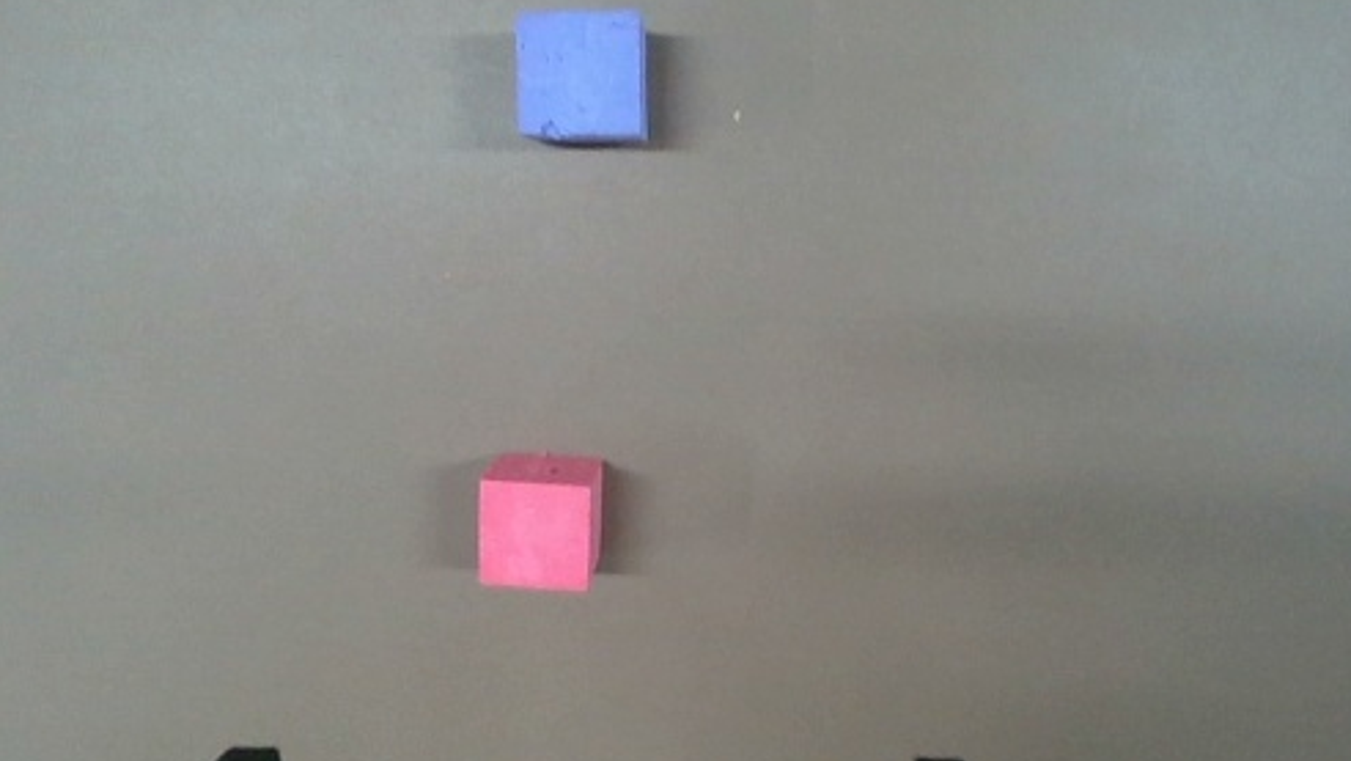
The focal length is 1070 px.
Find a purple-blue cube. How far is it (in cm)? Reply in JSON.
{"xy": [578, 75], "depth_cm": 52.2}
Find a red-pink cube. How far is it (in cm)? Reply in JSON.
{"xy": [539, 520], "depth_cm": 56.9}
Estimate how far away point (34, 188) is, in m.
0.602
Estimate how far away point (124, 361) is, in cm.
62.1
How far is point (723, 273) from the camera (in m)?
0.596
